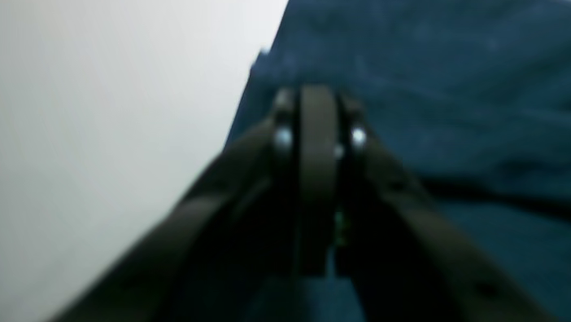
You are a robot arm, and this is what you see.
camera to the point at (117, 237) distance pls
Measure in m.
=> 0.171 m, roughly.
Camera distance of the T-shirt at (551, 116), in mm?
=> I'd say 172 mm.
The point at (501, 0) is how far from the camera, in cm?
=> It's about 18.0 cm away.
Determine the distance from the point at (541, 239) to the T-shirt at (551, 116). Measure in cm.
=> Close to 4.9 cm.
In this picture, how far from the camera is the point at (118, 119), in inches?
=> Approximately 7.1 in.
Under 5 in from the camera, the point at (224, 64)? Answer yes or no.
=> No
